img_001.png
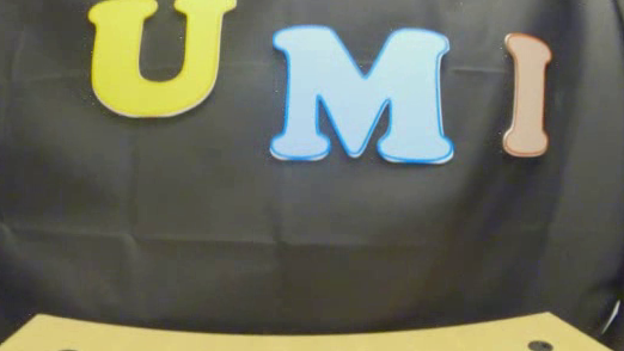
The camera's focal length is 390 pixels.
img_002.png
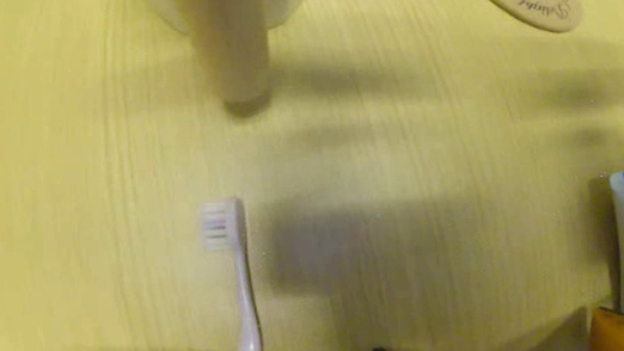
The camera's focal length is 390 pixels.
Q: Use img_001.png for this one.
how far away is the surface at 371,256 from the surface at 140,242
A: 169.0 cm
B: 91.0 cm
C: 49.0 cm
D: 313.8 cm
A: C
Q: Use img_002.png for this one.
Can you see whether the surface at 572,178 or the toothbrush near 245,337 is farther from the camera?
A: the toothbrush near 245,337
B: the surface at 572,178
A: B
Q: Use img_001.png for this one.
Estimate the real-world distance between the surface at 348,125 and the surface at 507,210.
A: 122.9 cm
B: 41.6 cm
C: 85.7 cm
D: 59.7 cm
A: B
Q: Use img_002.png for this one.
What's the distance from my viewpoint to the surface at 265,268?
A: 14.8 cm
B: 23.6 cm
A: A
